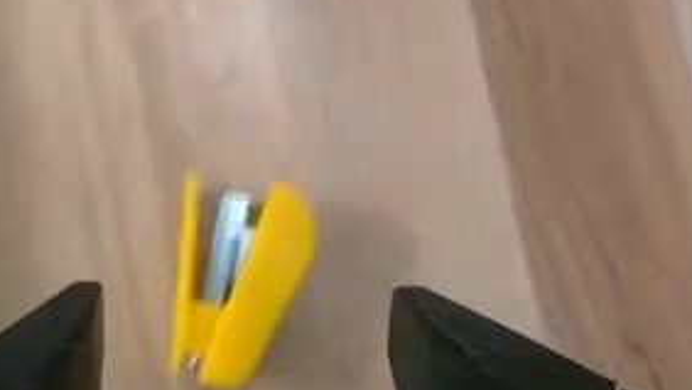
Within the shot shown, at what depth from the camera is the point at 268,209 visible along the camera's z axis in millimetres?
150

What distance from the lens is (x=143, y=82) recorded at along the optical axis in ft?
0.54

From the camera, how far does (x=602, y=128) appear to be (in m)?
0.18

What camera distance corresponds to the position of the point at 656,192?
0.602ft

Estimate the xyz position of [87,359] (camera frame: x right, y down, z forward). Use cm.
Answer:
(-2.9, 1.9, 8.6)

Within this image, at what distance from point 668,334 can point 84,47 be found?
13.5 centimetres

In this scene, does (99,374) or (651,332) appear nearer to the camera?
(99,374)

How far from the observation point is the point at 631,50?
189 millimetres

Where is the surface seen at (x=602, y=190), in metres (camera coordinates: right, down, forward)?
(0.052, -0.001, 0.181)

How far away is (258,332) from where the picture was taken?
14.6 cm

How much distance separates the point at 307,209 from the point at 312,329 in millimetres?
27

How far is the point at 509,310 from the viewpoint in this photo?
172 mm

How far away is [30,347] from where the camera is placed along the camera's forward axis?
79 millimetres

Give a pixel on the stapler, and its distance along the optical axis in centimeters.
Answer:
(236, 280), 14.7 centimeters

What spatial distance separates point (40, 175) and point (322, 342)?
2.66 inches

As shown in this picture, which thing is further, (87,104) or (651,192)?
(651,192)

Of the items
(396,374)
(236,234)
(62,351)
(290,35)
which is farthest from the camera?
(290,35)

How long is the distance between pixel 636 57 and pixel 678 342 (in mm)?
61
